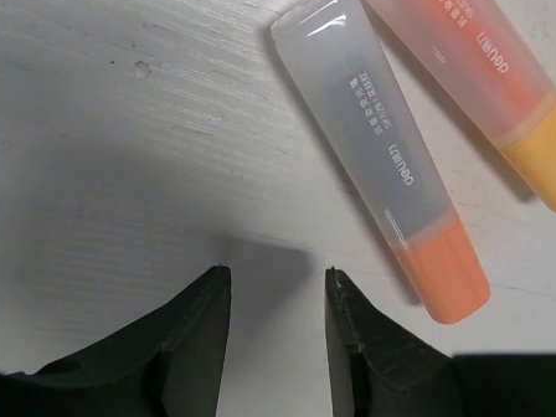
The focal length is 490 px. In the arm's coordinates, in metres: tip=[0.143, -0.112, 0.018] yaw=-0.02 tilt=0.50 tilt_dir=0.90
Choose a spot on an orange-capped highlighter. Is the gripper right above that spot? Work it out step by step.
Orange-capped highlighter: pixel (325, 40)
Spot straight below the gripper: (267, 261)
Offset right in the picture: about 0.013 m
Offset up in the picture: about 0.068 m
Picture right, in the arm's axes = (cos(yaw), sin(yaw)) = (cos(-0.02), sin(-0.02)) = (1.000, -0.020)
Picture up, in the arm's axes = (-sin(yaw), cos(yaw)) = (0.020, 1.000)
Move = offset right * picture right + offset up * picture up = 0.013 * (1.000, -0.020) + 0.068 * (0.020, 1.000) = (0.014, 0.068) m
New position = tip + move = (0.143, -0.112) + (0.014, 0.068) = (0.157, -0.044) m
Distance to move = sqrt(0.014^2 + 0.068^2) = 0.069 m
Lined up (within 0.02 m)? 0.069 >= 0.02, so no
